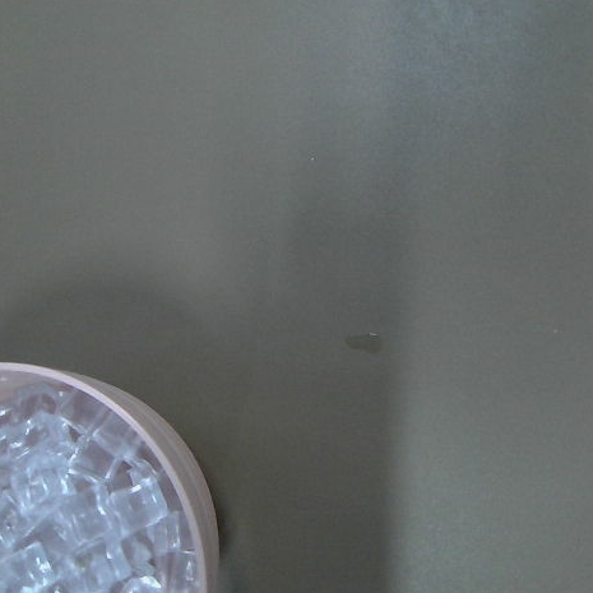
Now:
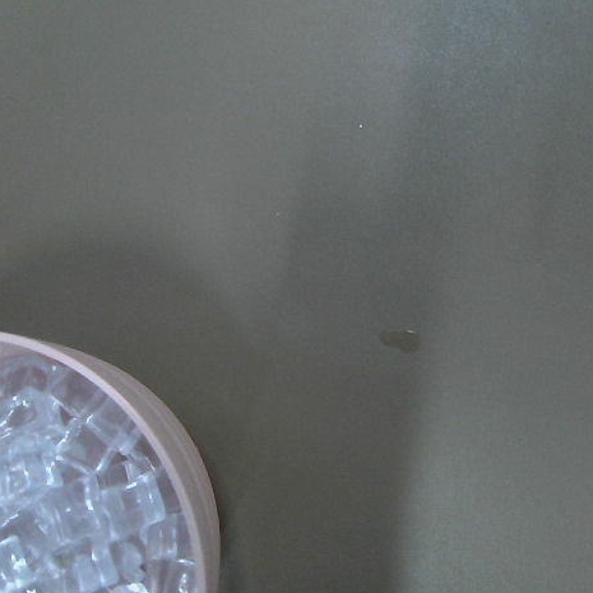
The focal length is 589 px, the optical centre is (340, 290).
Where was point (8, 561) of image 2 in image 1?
[34, 564]
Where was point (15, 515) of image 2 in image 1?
[37, 524]
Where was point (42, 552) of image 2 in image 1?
[63, 554]
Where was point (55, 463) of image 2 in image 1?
[68, 476]
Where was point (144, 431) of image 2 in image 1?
[146, 440]
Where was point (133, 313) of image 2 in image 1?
[128, 339]
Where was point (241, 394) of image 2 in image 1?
[229, 403]
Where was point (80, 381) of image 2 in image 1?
[86, 400]
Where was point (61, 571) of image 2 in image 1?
[81, 569]
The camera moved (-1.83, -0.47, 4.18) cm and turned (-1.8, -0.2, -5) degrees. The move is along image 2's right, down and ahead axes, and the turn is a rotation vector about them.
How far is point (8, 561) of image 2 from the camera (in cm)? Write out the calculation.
Match in image 1: (34, 564)
Lens distortion: small
Corrected for the turn = (34, 564) rotated by (1.8, 0.2, 5) degrees = (19, 514)
Parallax in y = 514 - 561 = -47 px
Pixels from centre = 514 - 290 = 224 px
Depth = (focal length × move down - pixels from centre × move ahead) / parallax = (589 × (-0.47) - 224 × 4.18) / (-47) = (-276.83 - 936.32) / (-47) = -1213.15 / (-47) = 25.8 cm
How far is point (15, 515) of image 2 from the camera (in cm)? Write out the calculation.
Match in image 1: (37, 524)
Lens distortion: small
Corrected for the turn = (37, 524) rotated by (1.8, 0.2, 5) degrees = (25, 476)
Parallax in y = 476 - 515 = -39 px
Pixels from centre = 476 - 290 = 186 px
Depth = (focal length × move down - pixels from centre × move ahead) / parallax = (589 × (-0.47) - 186 × 4.18) / (-39) = (-276.83 - 777.48) / (-39) = -1054.31 / (-39) = 27.0 cm
